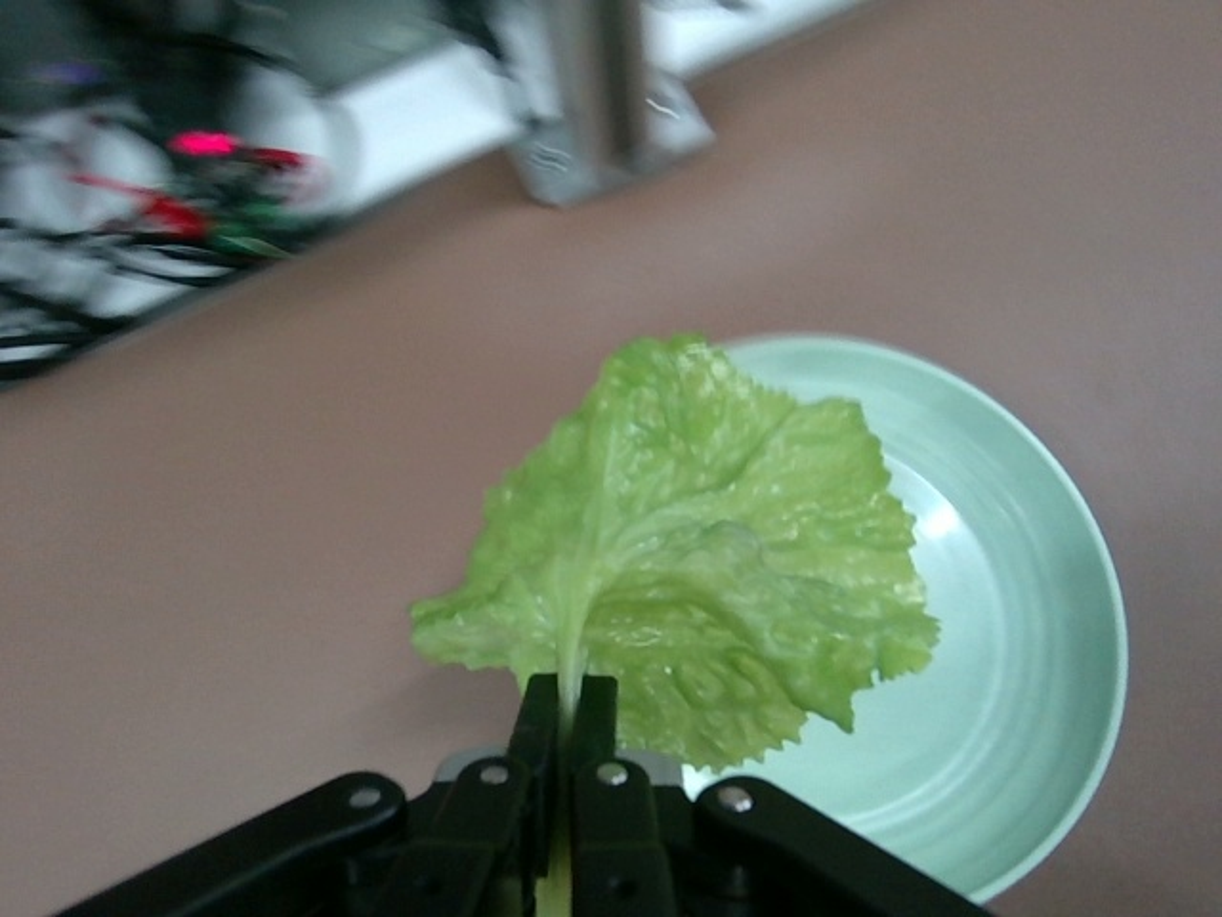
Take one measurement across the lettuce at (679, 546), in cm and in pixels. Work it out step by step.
Real span ≈ 11.4 cm
Opposite edges: (513, 472), (929, 658)
Span in pixels = sqrt((929 - 513)^2 + (658 - 472)^2) = 456 px
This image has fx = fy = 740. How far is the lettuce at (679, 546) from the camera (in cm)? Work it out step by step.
Depth = focal length * real span / span in pixels = 740 * 11.4 / 456 = 18.5 cm
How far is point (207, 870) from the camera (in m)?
0.094
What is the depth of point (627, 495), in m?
0.184
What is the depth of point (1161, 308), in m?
0.303
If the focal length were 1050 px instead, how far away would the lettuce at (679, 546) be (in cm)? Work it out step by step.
Depth = focal length * real span / span in pixels = 1050 * 11.4 / 456 = 26.2 cm
